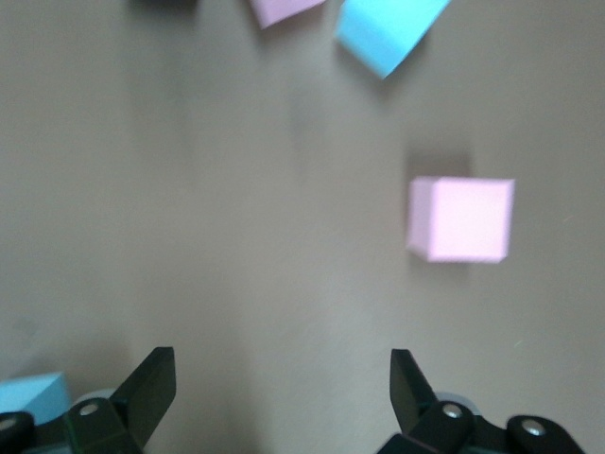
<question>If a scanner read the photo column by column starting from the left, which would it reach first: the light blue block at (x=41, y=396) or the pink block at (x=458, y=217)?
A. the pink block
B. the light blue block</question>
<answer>B.</answer>
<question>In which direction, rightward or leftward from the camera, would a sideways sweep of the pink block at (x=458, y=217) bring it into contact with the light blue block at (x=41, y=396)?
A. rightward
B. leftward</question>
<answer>B.</answer>
